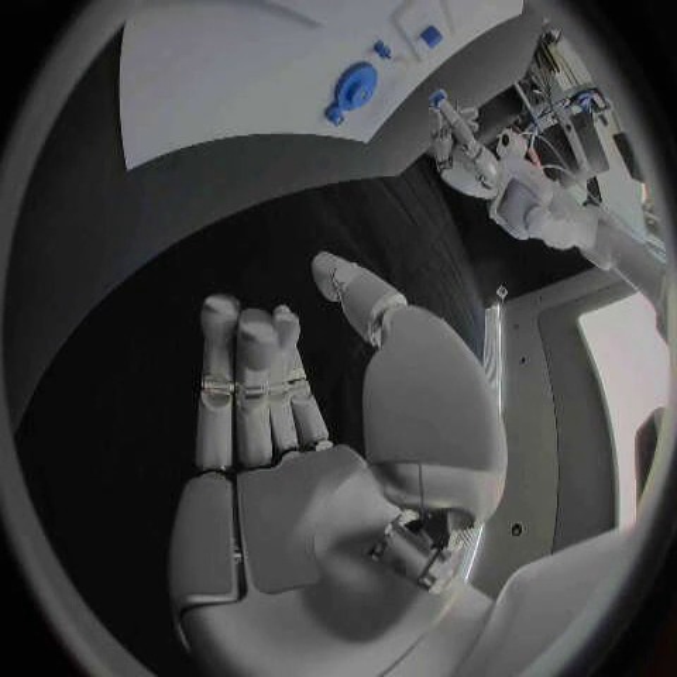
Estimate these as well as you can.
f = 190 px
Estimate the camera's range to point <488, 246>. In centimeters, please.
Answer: The depth is 229 centimeters.
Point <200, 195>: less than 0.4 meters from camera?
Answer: yes
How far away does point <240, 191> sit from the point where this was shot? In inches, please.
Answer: It's roughly 9 inches from the lens.
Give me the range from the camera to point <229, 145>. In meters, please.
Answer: 0.15 meters from the camera.
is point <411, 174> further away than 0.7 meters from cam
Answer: yes
